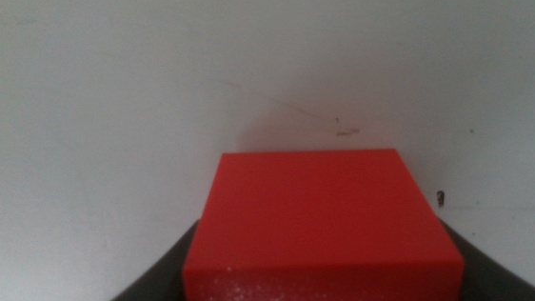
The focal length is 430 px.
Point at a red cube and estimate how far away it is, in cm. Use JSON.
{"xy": [322, 237], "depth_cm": 8.6}
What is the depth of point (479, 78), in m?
0.117
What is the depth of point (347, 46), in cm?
11.3
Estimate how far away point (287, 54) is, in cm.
11.3
